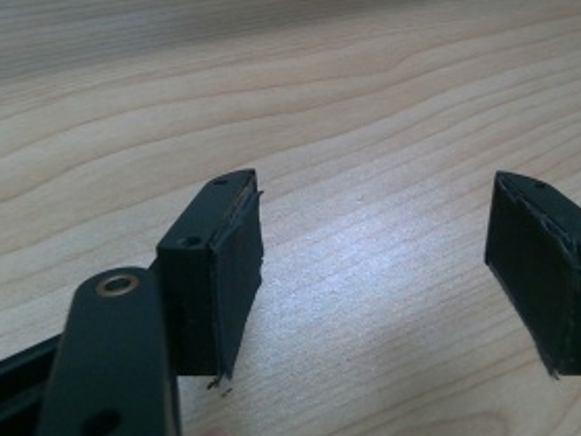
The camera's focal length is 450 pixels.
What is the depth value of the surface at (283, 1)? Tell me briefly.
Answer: 18.7 centimetres or so.
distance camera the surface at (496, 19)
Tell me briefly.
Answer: The camera is 20.3 centimetres from the surface at (496, 19).
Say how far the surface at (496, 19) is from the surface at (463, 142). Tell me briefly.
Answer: approx 8.5 centimetres
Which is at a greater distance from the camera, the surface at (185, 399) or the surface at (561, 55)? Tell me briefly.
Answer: That would be the surface at (561, 55).
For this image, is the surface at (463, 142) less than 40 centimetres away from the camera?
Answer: Yes.
